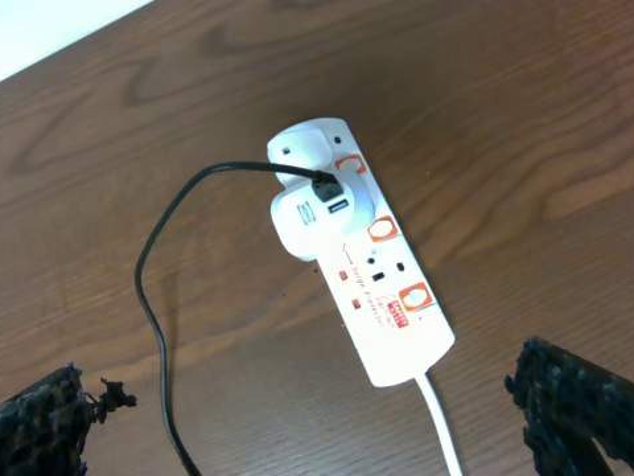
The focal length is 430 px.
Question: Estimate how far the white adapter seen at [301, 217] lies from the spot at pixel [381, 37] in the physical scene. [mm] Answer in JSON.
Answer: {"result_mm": 196}

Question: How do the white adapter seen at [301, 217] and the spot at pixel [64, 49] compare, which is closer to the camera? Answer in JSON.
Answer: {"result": "white adapter seen at [301, 217]"}

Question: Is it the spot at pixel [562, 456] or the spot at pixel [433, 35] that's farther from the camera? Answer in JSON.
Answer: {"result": "spot at pixel [433, 35]"}

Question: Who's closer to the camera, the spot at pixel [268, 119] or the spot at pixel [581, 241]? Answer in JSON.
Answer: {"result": "spot at pixel [581, 241]"}

